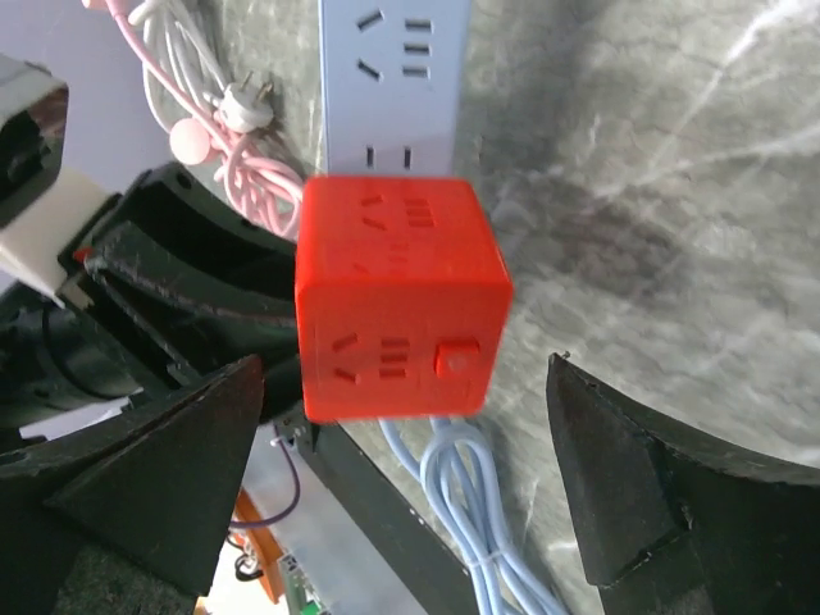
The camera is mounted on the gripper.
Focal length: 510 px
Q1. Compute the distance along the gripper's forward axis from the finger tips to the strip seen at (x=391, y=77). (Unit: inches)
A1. roughly 2.8 in

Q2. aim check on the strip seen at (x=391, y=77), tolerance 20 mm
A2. nope

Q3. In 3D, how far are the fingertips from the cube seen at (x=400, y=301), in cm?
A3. roughly 2.6 cm

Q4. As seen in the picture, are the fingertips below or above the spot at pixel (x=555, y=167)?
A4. below

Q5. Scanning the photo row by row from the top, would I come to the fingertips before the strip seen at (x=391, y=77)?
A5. nope

